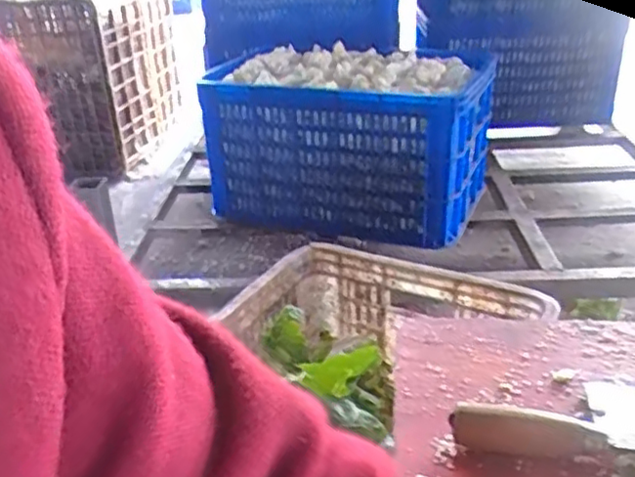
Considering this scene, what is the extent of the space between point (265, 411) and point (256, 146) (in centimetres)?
103.4

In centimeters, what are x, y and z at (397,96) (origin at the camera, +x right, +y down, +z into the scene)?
(13.5, -24.1, 114.4)

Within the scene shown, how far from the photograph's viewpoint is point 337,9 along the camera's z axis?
161.1cm

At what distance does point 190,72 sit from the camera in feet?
7.28

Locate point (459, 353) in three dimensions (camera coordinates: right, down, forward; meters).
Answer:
(0.120, 0.097, 0.568)

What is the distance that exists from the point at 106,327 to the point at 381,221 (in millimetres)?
1037

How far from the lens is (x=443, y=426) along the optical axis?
18.71 inches

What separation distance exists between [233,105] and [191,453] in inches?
41.96

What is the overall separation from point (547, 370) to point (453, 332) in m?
0.09

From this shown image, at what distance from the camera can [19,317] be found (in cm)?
15.6

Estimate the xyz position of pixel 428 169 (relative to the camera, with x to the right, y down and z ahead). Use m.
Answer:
(0.191, -0.119, 1.161)

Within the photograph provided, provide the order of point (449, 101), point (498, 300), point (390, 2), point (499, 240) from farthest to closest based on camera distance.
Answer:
point (390, 2) > point (499, 240) > point (449, 101) > point (498, 300)

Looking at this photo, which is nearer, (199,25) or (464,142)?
(464,142)

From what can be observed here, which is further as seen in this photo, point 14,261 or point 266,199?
point 266,199

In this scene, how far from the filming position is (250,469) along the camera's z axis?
23.8 cm

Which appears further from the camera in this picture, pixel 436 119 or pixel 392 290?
pixel 436 119

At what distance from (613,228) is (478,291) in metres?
0.73

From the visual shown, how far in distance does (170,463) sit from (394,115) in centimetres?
96.5

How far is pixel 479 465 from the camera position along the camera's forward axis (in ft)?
1.48

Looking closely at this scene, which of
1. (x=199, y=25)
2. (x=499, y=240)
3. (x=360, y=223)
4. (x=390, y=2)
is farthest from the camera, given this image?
(x=199, y=25)

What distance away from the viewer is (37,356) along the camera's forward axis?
162 millimetres

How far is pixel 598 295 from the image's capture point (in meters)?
1.14

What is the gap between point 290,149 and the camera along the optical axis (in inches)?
48.21
